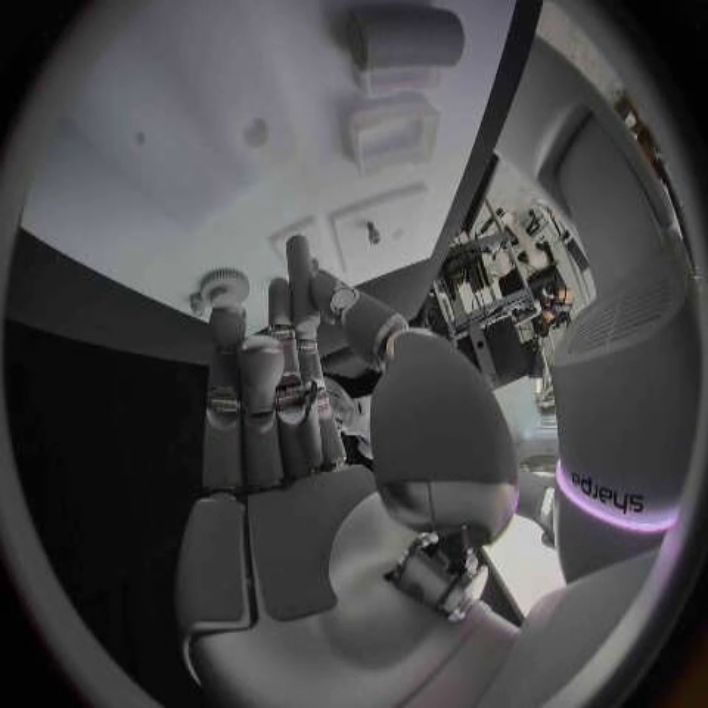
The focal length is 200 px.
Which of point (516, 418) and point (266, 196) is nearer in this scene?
point (266, 196)

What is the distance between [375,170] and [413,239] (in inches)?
5.62

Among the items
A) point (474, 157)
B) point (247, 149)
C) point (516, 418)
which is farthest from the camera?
point (516, 418)

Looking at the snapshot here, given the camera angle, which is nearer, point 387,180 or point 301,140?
point 301,140

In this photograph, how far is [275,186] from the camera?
5.40 inches

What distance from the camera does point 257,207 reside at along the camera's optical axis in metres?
0.15

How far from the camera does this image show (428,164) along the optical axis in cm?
16.1

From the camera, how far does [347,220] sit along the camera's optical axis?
0.20m

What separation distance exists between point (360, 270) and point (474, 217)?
0.93 metres

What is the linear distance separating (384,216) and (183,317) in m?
0.30

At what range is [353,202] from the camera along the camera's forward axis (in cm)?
18.3

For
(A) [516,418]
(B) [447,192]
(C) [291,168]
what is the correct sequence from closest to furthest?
(C) [291,168] < (B) [447,192] < (A) [516,418]

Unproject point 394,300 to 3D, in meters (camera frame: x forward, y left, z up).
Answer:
(0.497, -0.119, 0.110)

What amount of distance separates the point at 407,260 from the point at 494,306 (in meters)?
1.03

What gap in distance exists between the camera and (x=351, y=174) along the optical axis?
0.503 ft

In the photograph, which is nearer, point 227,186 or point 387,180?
point 227,186

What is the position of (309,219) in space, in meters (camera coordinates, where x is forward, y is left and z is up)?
(0.183, 0.041, 0.110)

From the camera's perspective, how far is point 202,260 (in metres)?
0.17

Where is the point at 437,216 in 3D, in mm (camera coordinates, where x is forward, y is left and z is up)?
(241, -127, 157)

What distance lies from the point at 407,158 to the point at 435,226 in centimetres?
13.7

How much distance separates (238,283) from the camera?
20.8 cm

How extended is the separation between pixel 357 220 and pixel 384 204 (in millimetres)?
33

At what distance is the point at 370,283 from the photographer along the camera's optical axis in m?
0.37
